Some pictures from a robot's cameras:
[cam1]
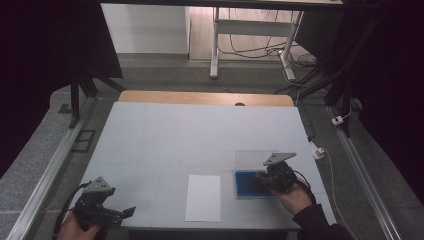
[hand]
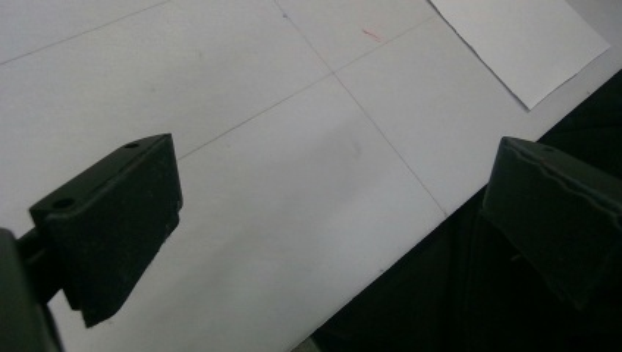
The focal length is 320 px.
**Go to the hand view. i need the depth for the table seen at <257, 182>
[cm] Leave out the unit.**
16.2

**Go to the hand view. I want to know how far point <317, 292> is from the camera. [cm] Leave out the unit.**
15.1

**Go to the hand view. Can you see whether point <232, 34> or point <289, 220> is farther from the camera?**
point <232, 34>

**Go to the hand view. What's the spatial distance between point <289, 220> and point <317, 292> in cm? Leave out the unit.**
3.7

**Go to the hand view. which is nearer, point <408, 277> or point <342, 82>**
point <408, 277>

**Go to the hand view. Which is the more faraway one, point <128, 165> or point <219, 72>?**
point <219, 72>

